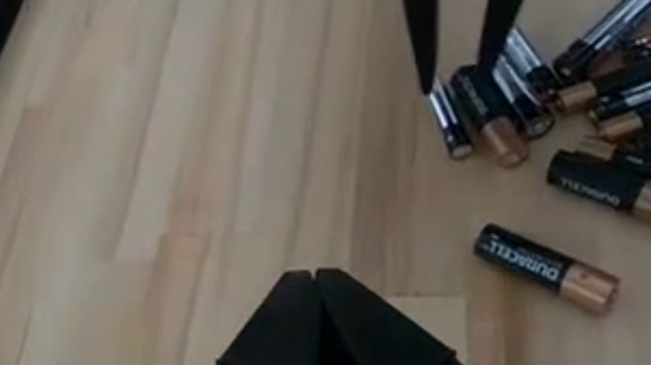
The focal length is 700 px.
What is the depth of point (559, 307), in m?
0.246
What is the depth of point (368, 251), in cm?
28.6
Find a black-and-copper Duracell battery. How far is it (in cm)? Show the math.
Location: (587, 286)
Opposite edges: (480, 234), (613, 300)
Apparent size = sqrt((613 - 480)**2 + (300 - 234)**2) = 148 px
Physical size ~ 4.9 cm
Depth = focal length * physical size / apparent size = 700 * 4.9 / 148 = 23.2 cm
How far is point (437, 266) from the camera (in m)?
0.271
